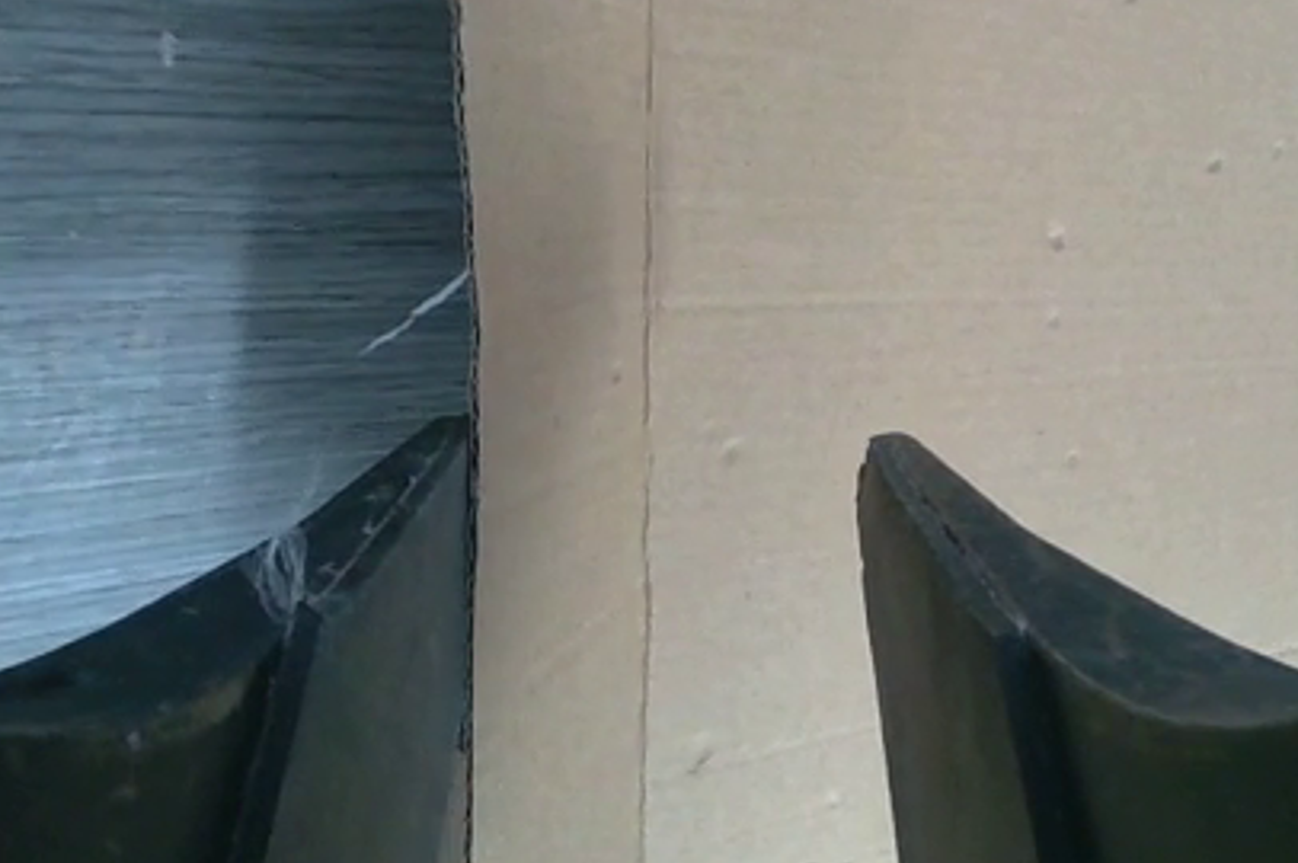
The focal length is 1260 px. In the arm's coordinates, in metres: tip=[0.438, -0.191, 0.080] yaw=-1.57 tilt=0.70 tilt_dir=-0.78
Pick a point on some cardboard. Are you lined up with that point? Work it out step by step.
Cardboard: pixel (1008, 43)
Spot straight below the gripper: (522, 312)
Gap right in the picture ≈ 0.100 m
Gap up in the picture ≈ 0.028 m
Picture right, in the arm's axes = (cos(yaw), sin(yaw)) = (cos(-1.57), sin(-1.57)) = (0.001, -1.000)
Picture up, in the arm's axes = (-sin(yaw), cos(yaw)) = (1.000, 0.001)
Move = gap right * picture right + gap up * picture up = 0.100 * (0.001, -1.000) + 0.028 * (1.000, 0.001) = (0.028, -0.100) m
Goal = tip + move = (0.438, -0.191) + (0.028, -0.100) = (0.466, -0.291) m
Distance to move = sqrt(0.028^2 + (-0.100)^2) = 0.104 m
Lined up (within 0.02 m)? 0.104 >= 0.02, so no
